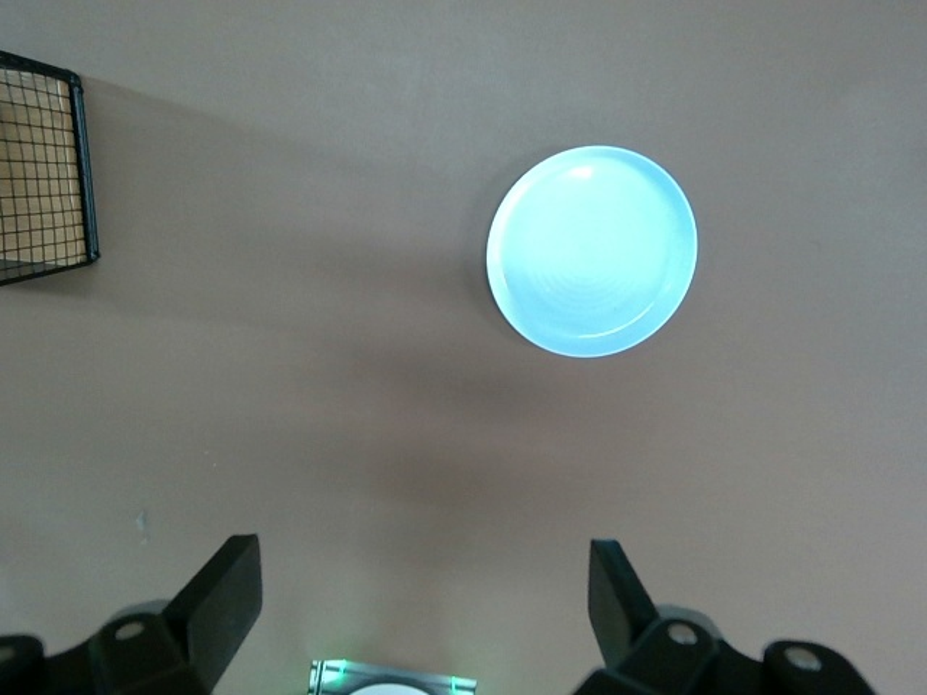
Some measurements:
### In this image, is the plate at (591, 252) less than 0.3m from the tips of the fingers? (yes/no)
no

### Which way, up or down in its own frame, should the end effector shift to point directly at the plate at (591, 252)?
up

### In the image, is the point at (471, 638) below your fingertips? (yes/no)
yes

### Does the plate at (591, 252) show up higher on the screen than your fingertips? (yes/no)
yes

